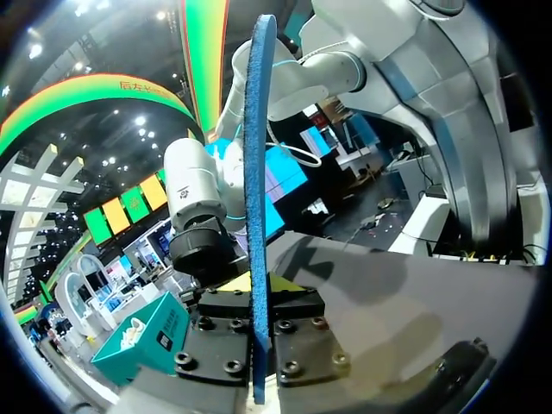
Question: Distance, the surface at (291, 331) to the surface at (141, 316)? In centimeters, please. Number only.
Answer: 82.9

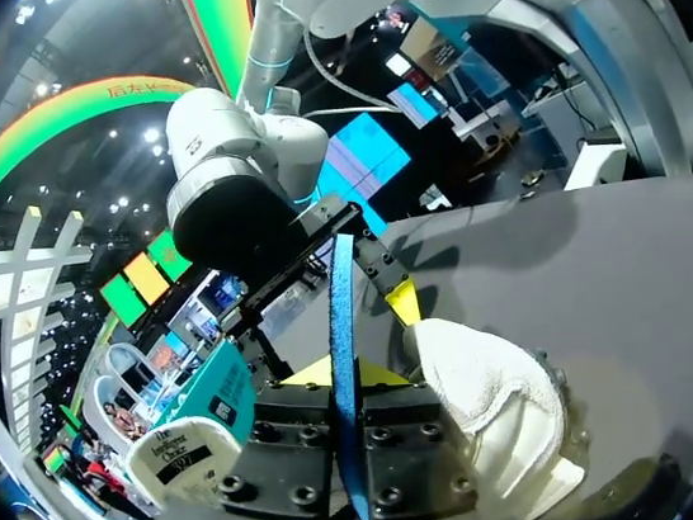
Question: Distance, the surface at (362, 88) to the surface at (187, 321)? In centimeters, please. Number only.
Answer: 555.2

